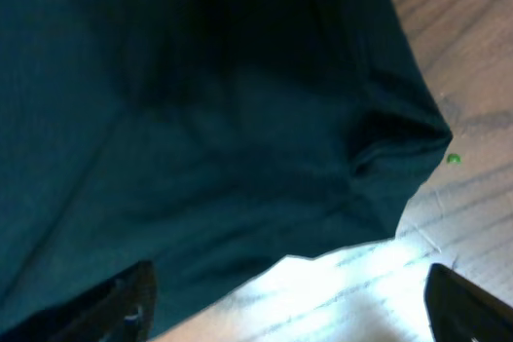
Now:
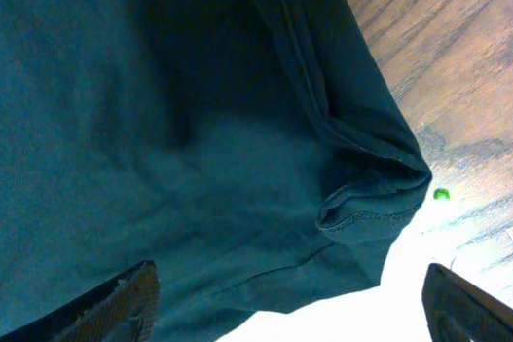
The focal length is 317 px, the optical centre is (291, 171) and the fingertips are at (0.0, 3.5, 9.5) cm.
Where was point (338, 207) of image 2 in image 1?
[367, 163]
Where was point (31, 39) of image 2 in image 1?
out of view
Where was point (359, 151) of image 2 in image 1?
[391, 113]
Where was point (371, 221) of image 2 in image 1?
[394, 178]
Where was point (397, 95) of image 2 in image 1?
[423, 67]
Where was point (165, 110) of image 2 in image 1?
[215, 70]
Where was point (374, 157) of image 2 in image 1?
[403, 118]
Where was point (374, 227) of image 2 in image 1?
[396, 183]
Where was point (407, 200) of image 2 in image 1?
[428, 158]
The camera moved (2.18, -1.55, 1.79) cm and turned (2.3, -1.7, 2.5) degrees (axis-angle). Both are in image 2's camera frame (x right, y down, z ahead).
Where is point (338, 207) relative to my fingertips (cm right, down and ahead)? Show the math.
Match in image 1: (367, 163)
Lens distortion: small
Without the rotation = (367, 163) rotated by (-2.3, 1.7, -2.5) degrees = (377, 172)
Disparity in x = 377 − 338 = 39 px
Pixels from centre = 377 − 291 = 86 px
Depth = (focal length × move right − pixels from centre × move ahead) ÷ disparity = (317 × 2.18 − 86 × 1.79) ÷ 39 = (691.06 − 153.94) ÷ 39 = 537.12 ÷ 39 = 13.8 cm
Right of the camera = (x − centre x) × depth ÷ focal length = (338 − 291) × 13.8 ÷ 317 = 2.0 cm
Down from the camera = (y − centre y) × depth ÷ focal length = (207 − 171) × 13.8 ÷ 317 = 1.6 cm
From the fingertips = (right, down, depth) − fingertips = (2.0, 1.6, 13.8) − (0.0, 3.5, 9.5) = (2.0, -1.9, 4.3) cm
Is that point where the fingertips would close? no
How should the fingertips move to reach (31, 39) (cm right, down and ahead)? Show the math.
Match in image 1: out of view, so can't triangulate
Depth by eye ≈ 13.7 cm
Right of the camera ≈ -11.4 cm
Down from the camera ≈ -5.8 cm
From the fingertips = (right, down, depth) − fingertips = (-11.4, -5.8, 13.7) − (0.0, 3.5, 9.5) = (-11.4, -9.3, 4.2) cm
Is that point where the fingertips would close? no
